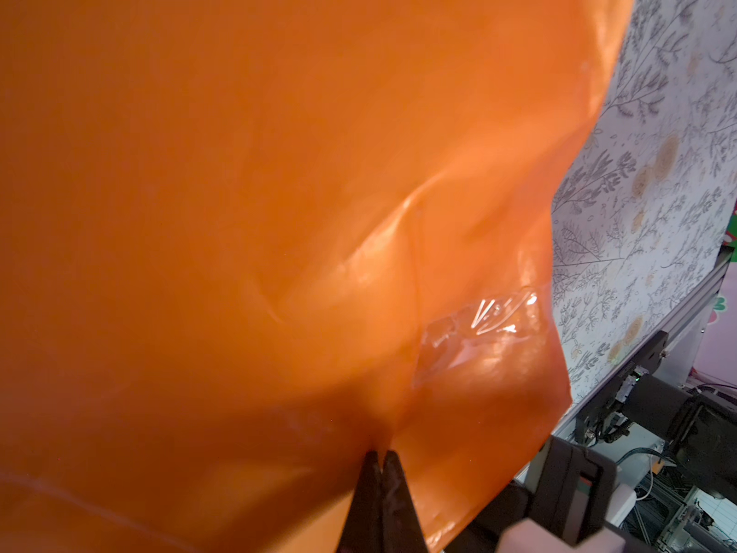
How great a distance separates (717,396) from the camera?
332mm

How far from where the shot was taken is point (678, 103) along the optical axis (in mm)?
245

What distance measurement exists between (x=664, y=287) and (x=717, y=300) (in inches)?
11.29

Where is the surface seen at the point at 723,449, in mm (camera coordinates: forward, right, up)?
(295, 370, -167)

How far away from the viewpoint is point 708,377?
1.851 feet

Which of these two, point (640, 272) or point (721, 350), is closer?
point (640, 272)

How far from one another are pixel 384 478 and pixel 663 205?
0.378 metres

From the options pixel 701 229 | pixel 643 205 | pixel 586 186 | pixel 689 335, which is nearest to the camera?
pixel 586 186

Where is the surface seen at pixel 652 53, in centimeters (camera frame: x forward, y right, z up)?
(20.7, 19.6, 14.3)

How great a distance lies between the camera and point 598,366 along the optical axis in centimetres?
34.9

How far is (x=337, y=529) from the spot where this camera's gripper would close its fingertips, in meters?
0.033

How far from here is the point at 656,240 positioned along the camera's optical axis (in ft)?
1.028

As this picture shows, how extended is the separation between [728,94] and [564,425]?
1.175ft

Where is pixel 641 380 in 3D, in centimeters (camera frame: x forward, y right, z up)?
(38.5, 36.1, -12.9)

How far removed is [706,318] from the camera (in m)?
0.523

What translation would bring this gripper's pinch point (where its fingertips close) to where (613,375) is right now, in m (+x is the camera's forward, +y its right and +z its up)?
(0.290, 0.316, -0.068)

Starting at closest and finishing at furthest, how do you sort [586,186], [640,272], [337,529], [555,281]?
1. [337,529]
2. [586,186]
3. [555,281]
4. [640,272]

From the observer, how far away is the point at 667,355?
0.461 metres

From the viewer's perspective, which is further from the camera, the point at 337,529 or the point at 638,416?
the point at 638,416

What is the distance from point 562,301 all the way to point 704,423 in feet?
0.804

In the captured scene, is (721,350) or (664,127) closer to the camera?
(664,127)

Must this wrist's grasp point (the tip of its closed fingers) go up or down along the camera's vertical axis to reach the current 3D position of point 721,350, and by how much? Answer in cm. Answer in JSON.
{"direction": "down", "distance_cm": 7.5}

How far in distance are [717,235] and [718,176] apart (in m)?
0.128

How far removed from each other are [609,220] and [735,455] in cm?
27.2

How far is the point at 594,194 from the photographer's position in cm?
22.9

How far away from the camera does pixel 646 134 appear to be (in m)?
0.237
